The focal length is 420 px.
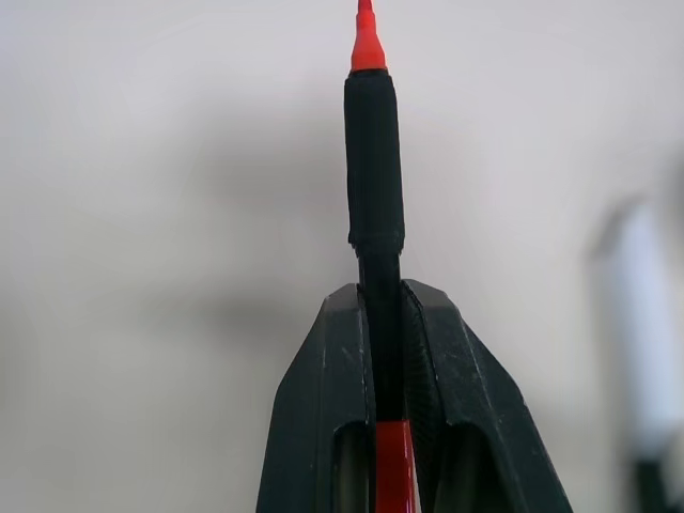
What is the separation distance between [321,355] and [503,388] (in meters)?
0.029

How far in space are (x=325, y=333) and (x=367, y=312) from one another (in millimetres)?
18

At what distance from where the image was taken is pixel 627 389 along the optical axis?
13.1 centimetres

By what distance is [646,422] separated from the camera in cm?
12.7

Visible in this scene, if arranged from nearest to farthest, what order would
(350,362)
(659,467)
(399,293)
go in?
1. (350,362)
2. (399,293)
3. (659,467)

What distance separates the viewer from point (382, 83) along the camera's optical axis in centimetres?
9.3

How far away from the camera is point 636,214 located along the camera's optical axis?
15.6 centimetres

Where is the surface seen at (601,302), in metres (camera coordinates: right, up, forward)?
(0.088, -0.015, 0.142)

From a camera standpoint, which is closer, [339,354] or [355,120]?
[339,354]

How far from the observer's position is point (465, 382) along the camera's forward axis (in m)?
0.064

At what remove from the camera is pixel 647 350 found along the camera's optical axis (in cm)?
13.6

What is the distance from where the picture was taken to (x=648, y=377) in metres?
0.132

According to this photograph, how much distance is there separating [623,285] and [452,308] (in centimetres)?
10.2

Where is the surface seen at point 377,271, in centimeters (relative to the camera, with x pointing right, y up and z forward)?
(0.7, -0.3, 9.0)

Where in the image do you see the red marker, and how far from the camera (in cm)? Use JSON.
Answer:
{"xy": [374, 161], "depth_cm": 9.1}

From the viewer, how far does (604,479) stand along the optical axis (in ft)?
0.398

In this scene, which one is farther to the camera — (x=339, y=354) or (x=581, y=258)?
(x=581, y=258)
